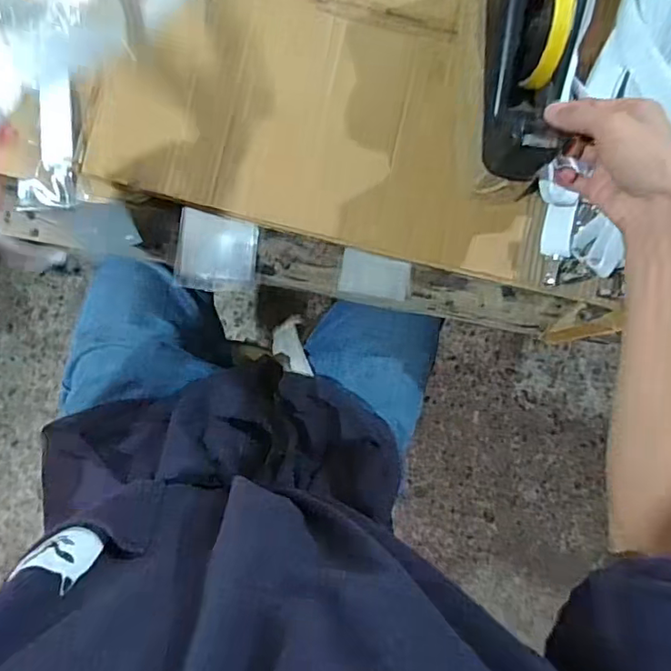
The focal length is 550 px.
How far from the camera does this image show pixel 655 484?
38.0 centimetres

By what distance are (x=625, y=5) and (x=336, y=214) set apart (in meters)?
0.326

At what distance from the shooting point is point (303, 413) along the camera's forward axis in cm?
55.9

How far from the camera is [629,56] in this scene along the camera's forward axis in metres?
0.515

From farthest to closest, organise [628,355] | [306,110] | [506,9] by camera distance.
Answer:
1. [306,110]
2. [506,9]
3. [628,355]

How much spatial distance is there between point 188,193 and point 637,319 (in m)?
0.368

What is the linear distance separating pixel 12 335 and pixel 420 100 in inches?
41.86

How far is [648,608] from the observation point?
0.350 meters

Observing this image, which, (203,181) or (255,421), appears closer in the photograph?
(203,181)

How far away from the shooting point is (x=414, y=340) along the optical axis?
25.29 inches

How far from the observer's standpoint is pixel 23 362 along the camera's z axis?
1197 millimetres

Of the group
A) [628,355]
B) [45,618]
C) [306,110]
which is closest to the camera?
[45,618]

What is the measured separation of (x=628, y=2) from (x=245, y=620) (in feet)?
1.935

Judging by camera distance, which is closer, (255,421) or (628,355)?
(628,355)

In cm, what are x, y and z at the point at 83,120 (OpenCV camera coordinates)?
(-22.2, -18.9, 46.6)

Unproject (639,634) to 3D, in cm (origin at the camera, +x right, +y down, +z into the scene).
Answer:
(18.0, 17.7, 35.1)

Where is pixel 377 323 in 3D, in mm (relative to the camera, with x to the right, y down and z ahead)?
(48, -15, 650)

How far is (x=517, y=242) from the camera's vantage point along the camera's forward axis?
53.2 centimetres

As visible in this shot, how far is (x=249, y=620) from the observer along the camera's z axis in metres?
0.244

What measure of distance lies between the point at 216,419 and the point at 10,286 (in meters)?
0.894

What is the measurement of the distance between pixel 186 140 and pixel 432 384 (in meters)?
0.964

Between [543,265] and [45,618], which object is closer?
[45,618]

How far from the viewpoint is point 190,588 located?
0.868 feet
